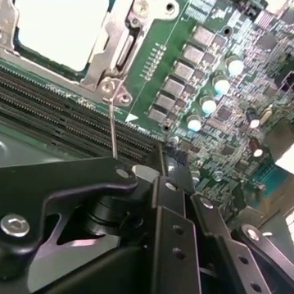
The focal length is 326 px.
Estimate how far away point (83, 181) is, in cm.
10.1
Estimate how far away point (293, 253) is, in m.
0.18
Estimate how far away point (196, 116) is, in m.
0.20
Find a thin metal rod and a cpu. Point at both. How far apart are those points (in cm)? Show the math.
Thin metal rod: at (113, 133), depth ≈ 21.0 cm
Cpu: at (61, 22), depth ≈ 16.5 cm
Gap in the image plane ≈ 5.5 cm
Depth gap = 21.0 − 16.5 = 4.5 cm
Total distance = √(gap in the image plane² + depth gap²) = √(5.5² + 4.5²) = 7.1 cm
